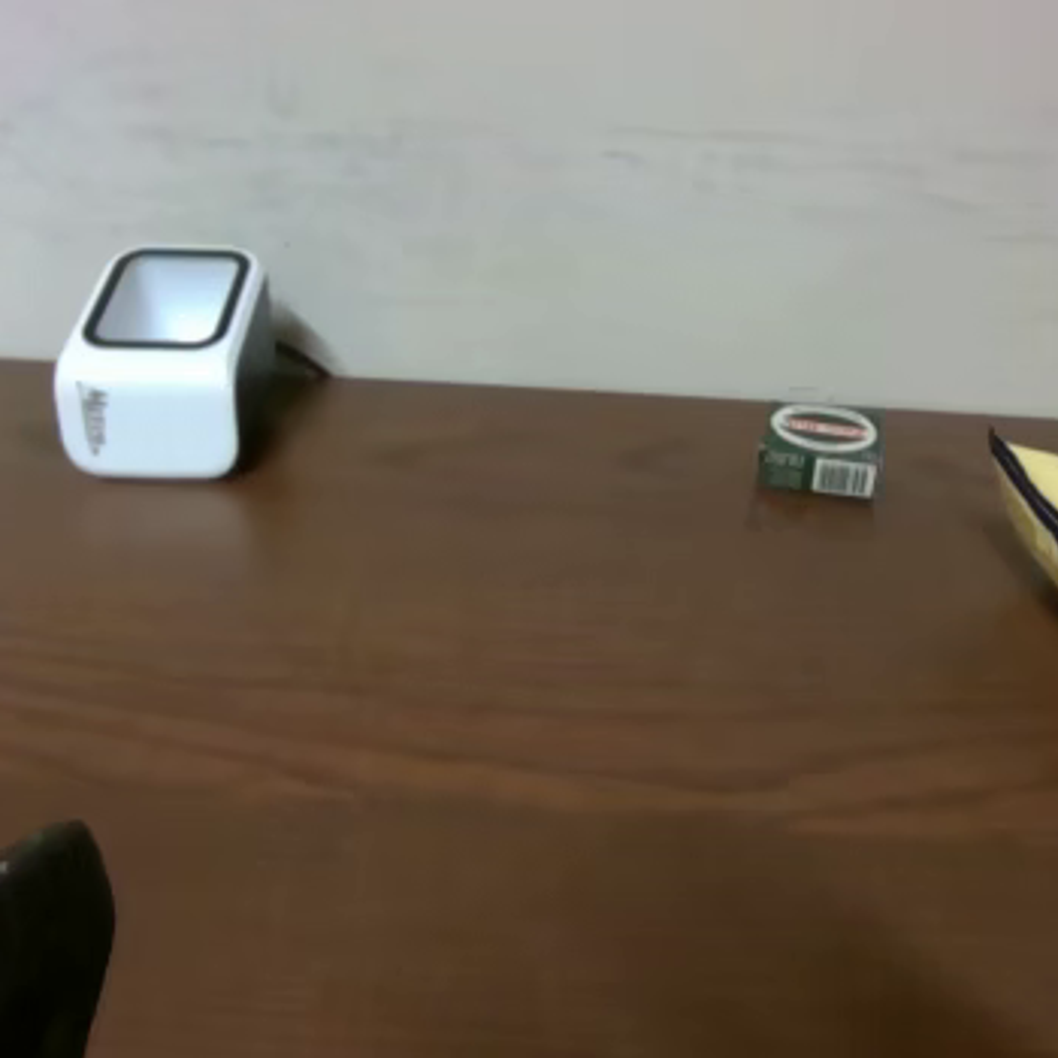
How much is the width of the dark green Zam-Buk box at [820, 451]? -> 2.4 in
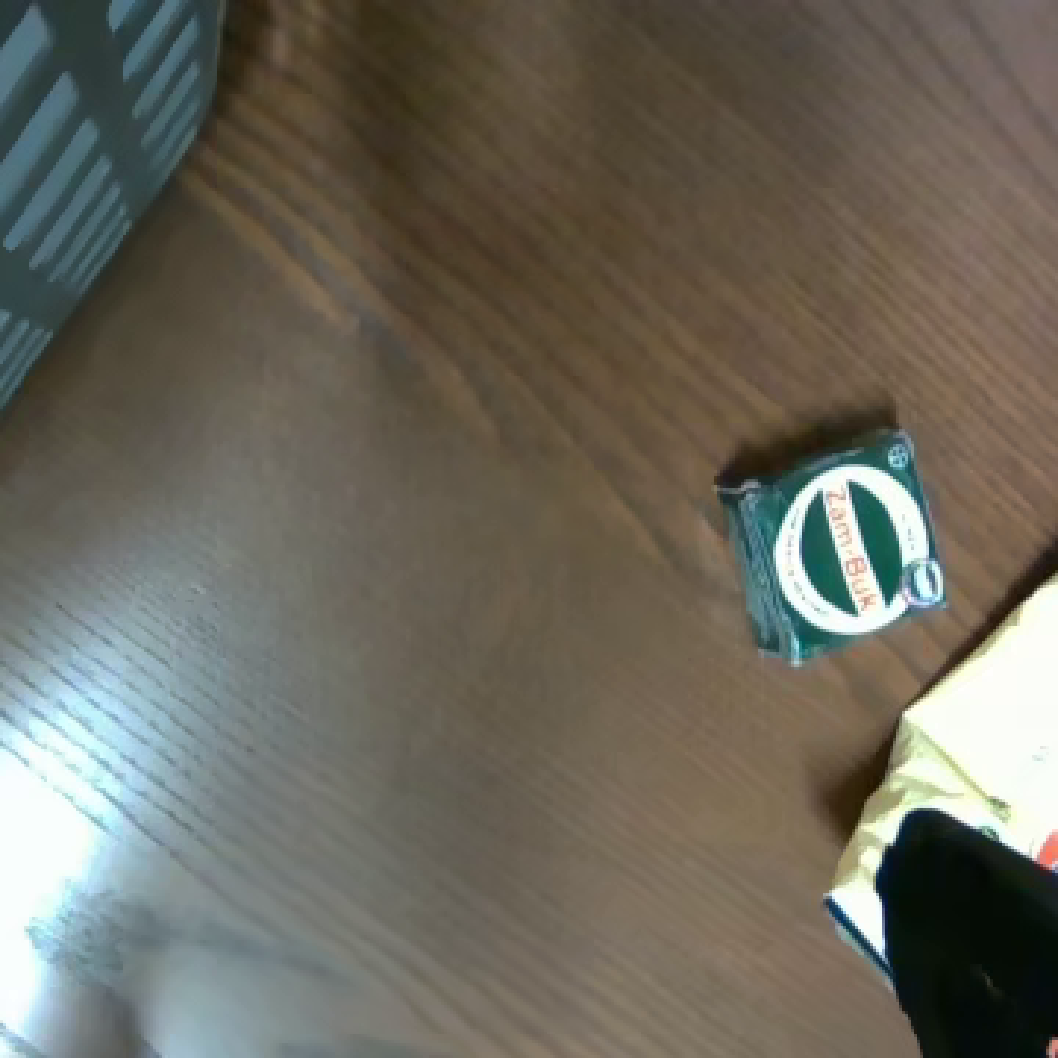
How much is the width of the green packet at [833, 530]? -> 2.5 in
